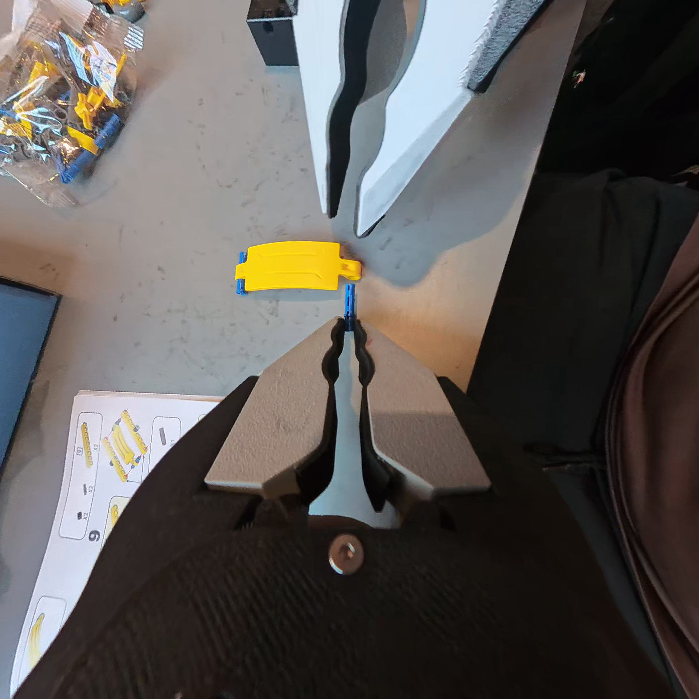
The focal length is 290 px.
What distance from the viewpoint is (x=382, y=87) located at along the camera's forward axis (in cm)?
13.2

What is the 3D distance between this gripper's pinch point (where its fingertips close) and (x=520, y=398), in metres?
0.172

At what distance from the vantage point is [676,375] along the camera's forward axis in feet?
0.555

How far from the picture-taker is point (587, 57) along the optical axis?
0.574 metres

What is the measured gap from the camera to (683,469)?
0.158 meters

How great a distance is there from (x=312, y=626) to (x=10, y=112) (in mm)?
329

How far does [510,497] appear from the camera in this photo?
6.2 centimetres

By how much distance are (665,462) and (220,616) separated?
23.4 cm

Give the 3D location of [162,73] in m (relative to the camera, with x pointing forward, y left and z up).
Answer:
(0.199, 0.127, 0.187)

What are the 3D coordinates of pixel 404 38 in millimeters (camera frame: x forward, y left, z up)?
(126, -24, 134)

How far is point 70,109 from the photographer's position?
0.192 m

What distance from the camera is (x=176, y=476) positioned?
66 millimetres

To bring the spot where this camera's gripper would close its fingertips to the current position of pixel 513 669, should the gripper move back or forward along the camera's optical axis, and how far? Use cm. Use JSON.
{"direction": "back", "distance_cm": 11.4}

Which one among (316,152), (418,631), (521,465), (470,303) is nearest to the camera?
(418,631)

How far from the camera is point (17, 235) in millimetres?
209

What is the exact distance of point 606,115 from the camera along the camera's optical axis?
554 millimetres

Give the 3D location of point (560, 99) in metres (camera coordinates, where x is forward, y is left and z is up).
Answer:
(0.660, -0.475, 0.562)

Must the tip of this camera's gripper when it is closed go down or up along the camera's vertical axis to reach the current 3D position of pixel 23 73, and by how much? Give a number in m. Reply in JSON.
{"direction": "up", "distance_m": 0.166}

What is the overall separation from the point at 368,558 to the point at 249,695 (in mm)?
22

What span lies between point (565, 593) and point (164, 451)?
186 millimetres

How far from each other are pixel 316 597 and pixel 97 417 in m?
0.198

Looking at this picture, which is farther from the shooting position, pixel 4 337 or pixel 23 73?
pixel 23 73

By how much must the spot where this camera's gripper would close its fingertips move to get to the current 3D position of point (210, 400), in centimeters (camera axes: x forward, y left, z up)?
(1.4, 7.8, -4.4)

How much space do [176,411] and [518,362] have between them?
0.243 metres

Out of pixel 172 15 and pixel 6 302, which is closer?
pixel 6 302

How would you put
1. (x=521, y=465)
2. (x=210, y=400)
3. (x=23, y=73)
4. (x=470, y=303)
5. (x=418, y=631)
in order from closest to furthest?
(x=418, y=631) → (x=521, y=465) → (x=470, y=303) → (x=210, y=400) → (x=23, y=73)

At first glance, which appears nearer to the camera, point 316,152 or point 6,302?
point 316,152
